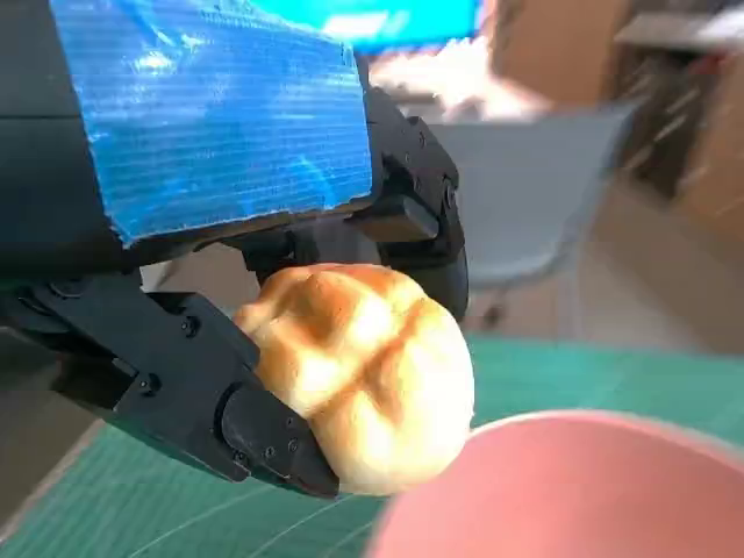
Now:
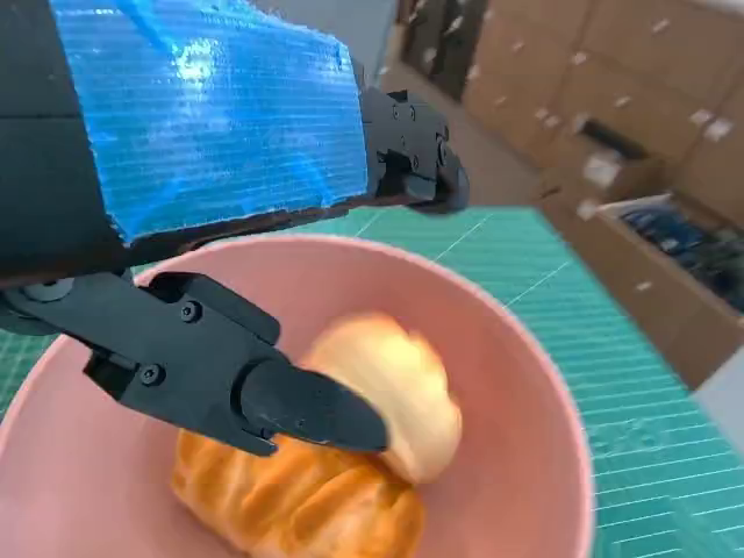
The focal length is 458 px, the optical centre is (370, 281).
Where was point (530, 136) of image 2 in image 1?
out of view
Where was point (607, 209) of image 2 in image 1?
out of view
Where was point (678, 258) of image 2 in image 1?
out of view
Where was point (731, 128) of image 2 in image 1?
out of view
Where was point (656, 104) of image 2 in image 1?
out of view
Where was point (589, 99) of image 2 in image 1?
out of view
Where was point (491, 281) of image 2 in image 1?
out of view
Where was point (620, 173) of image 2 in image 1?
out of view
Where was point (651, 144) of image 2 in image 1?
out of view
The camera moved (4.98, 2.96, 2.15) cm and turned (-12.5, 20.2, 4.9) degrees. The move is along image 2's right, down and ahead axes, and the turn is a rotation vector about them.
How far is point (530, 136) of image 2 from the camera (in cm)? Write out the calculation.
In image 1: out of view, so can't triangulate
Depth by eye ≈ 198.6 cm
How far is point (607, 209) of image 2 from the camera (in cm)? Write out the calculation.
In image 1: out of view, so can't triangulate
Depth by eye ≈ 141.7 cm
